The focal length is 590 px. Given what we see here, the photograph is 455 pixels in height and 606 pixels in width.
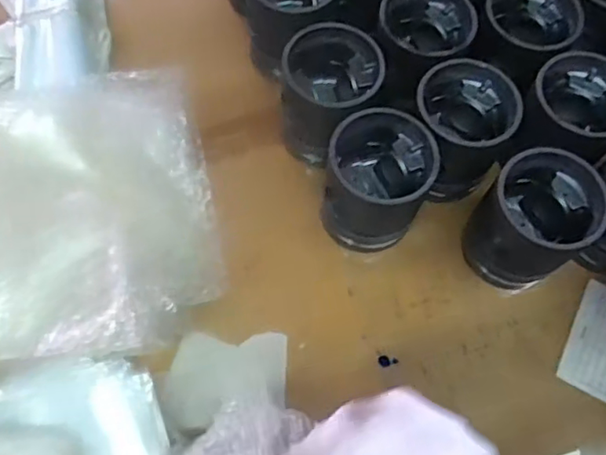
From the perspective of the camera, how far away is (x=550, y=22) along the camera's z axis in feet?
1.937

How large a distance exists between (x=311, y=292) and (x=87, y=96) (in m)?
0.260

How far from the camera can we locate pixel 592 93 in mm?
559

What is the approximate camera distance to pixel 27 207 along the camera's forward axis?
46.8 cm

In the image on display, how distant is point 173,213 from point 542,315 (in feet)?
1.163

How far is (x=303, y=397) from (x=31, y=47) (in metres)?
0.436

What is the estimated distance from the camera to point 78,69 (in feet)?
1.937

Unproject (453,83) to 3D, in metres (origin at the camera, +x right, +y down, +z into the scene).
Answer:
(0.143, -0.137, 0.558)

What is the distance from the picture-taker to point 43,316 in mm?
446

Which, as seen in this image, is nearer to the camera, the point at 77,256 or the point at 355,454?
the point at 355,454

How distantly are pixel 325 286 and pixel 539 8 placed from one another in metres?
0.357

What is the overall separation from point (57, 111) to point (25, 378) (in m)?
0.232

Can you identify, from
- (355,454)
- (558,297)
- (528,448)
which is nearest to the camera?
(355,454)

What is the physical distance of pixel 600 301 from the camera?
56.2cm

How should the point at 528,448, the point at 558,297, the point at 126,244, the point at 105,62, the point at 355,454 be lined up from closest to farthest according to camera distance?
the point at 355,454 < the point at 126,244 < the point at 528,448 < the point at 558,297 < the point at 105,62

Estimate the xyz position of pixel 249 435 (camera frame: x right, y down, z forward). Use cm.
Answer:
(-3.3, 12.7, 35.7)

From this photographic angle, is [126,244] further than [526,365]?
No

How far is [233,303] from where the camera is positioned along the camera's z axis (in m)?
0.539

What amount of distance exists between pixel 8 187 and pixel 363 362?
0.336m

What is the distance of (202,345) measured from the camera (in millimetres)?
519

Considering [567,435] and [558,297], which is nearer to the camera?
[567,435]

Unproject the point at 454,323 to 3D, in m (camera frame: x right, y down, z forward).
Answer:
(0.141, 0.090, 0.547)

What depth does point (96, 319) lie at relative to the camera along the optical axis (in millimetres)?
439
